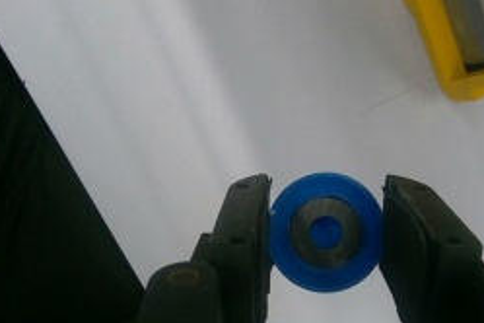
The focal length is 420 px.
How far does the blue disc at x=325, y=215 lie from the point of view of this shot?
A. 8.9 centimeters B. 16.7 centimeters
A. 8.9 centimeters
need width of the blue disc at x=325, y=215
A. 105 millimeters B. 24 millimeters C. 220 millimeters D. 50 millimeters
B. 24 millimeters
